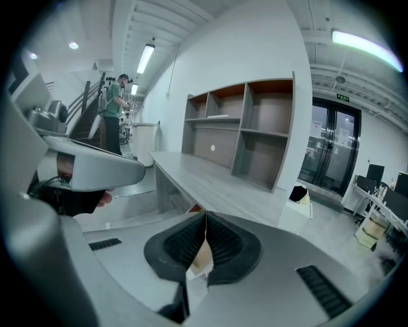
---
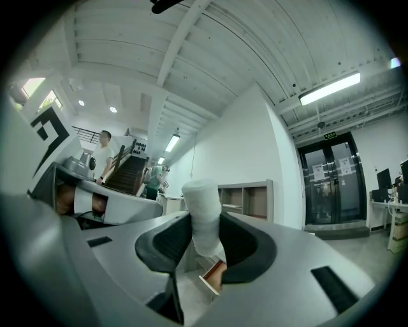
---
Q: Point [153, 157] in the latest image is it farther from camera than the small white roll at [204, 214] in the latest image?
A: yes
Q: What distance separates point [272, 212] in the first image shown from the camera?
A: 0.269 m
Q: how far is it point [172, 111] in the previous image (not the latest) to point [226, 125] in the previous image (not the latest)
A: 1.108 m
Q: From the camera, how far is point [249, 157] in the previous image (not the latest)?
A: 0.598 m
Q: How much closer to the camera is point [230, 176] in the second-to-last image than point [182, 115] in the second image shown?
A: 1.571 m
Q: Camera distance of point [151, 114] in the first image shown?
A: 2.373 m
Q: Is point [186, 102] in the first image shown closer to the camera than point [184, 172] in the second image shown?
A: yes
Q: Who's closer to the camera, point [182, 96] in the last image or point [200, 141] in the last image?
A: point [182, 96] in the last image
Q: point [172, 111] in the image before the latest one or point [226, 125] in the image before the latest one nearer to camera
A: point [226, 125] in the image before the latest one
